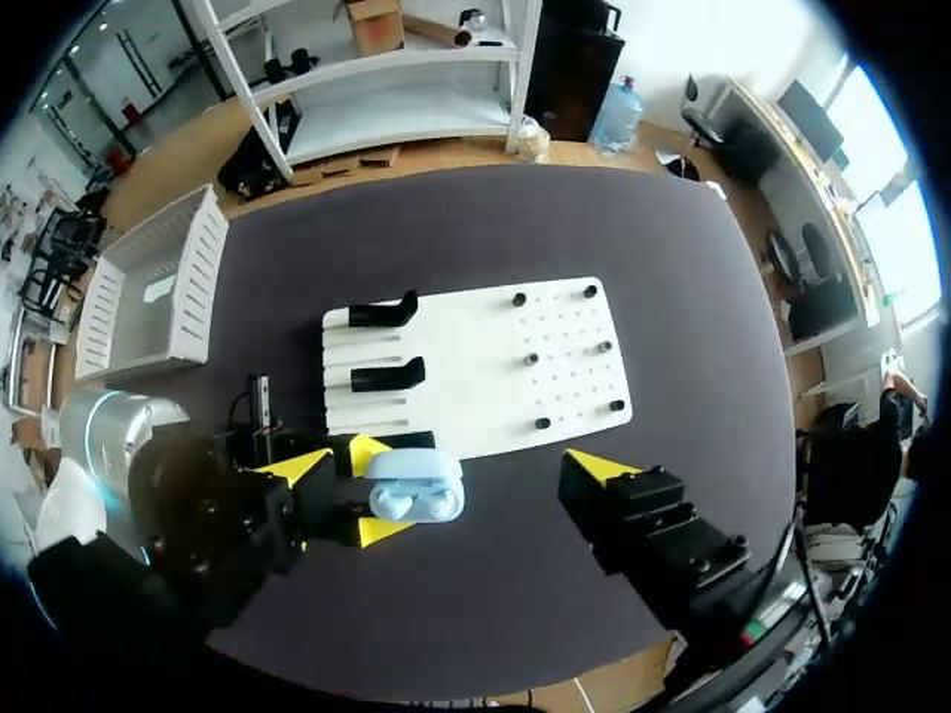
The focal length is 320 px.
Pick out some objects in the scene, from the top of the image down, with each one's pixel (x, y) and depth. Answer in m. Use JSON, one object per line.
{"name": "white metal shelf", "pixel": [427, 112], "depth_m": 1.218}
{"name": "black plastic elbow part", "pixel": [360, 315], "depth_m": 0.279}
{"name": "white pegboard", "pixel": [511, 367], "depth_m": 0.291}
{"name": "black plastic elbow part", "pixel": [406, 376], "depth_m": 0.266}

